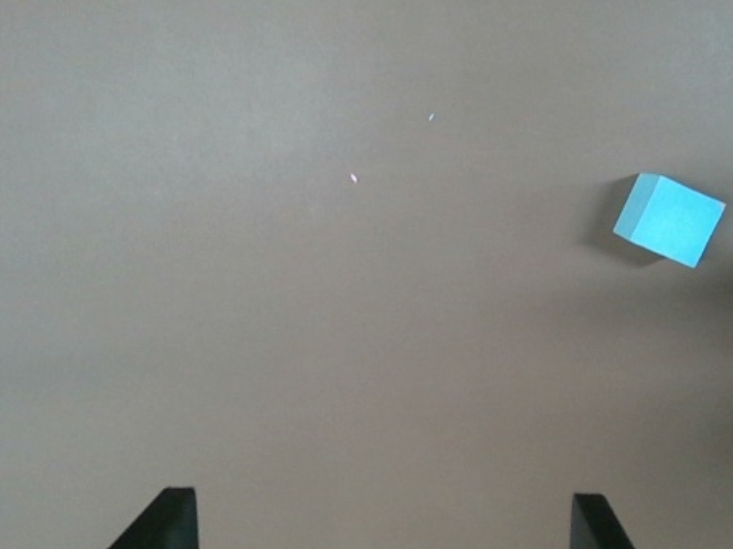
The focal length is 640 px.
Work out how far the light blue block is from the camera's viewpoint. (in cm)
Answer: About 50.6 centimetres.
